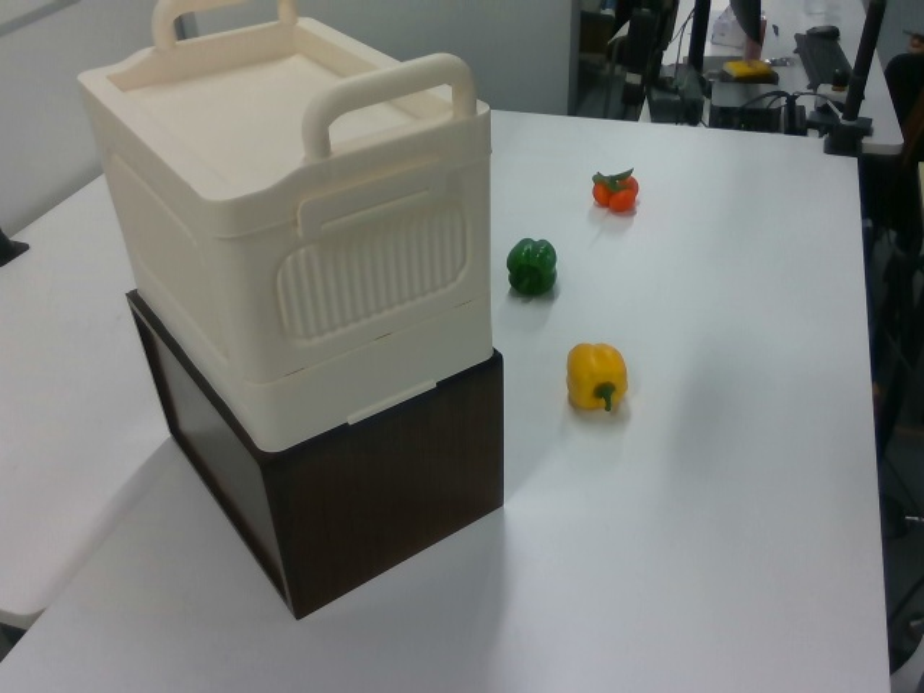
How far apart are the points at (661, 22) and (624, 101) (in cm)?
9.1
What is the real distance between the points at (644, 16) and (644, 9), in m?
0.028
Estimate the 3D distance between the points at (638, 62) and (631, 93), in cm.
4.3
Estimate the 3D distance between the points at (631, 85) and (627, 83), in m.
0.006
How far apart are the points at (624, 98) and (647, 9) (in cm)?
9.6
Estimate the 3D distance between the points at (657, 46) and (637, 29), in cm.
4.2
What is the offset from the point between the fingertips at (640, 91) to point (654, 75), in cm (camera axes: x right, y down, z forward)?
2.3, -2.7, 2.7
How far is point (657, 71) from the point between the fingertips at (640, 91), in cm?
4.6
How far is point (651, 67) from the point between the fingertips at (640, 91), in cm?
4.6
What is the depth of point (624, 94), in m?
0.991
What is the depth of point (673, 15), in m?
0.982
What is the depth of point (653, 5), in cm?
94.2
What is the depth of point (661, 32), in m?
0.962
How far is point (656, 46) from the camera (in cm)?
96.1
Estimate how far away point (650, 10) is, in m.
0.947
